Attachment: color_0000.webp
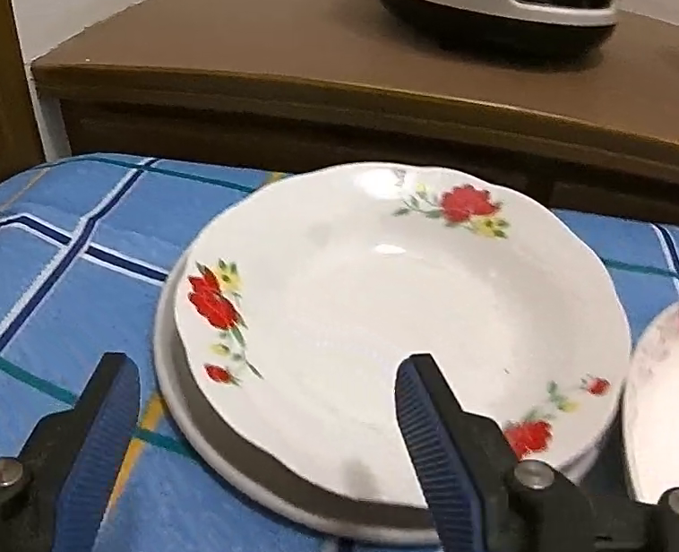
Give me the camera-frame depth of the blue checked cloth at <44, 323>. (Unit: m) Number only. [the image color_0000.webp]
0.220
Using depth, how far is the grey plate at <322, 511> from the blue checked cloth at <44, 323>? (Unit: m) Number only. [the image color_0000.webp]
0.148
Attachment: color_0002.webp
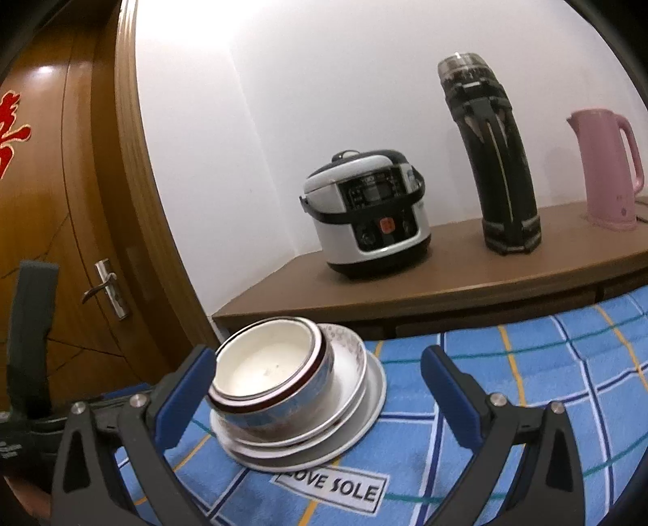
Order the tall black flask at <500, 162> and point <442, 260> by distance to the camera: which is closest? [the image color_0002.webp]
tall black flask at <500, 162>
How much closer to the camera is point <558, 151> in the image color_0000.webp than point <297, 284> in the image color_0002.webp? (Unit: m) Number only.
0.205
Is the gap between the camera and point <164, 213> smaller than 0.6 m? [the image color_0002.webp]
yes
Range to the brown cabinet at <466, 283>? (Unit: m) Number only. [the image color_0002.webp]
0.279
